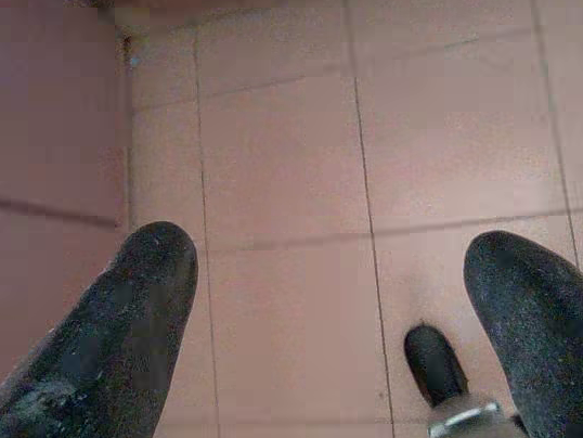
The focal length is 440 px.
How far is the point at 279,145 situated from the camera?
0.772 m

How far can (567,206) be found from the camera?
2.067 ft

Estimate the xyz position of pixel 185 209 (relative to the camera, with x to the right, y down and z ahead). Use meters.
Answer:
(-0.196, -0.016, 0.813)

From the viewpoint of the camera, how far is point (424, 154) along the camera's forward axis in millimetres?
697

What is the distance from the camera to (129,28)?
0.861 metres

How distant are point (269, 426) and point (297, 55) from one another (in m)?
0.645

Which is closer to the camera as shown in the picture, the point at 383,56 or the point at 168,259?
the point at 168,259

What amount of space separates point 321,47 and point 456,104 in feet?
0.841

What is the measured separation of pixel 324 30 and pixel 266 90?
0.480ft

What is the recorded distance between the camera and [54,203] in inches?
24.63

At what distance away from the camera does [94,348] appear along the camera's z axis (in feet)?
0.206

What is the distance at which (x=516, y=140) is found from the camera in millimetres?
662

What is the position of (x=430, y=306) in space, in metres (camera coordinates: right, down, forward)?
(0.216, 0.136, 0.662)

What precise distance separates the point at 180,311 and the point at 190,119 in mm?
798

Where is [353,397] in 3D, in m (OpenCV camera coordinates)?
(0.099, 0.284, 0.678)

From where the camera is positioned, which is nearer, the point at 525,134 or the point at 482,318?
the point at 482,318

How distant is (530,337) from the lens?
0.072 m

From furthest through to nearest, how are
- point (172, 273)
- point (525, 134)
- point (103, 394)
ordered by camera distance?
point (525, 134)
point (172, 273)
point (103, 394)

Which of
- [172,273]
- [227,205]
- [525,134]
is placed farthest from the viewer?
[227,205]

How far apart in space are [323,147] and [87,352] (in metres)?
0.703

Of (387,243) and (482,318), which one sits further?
(387,243)

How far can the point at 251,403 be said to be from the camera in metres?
0.729

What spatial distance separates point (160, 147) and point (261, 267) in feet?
1.037
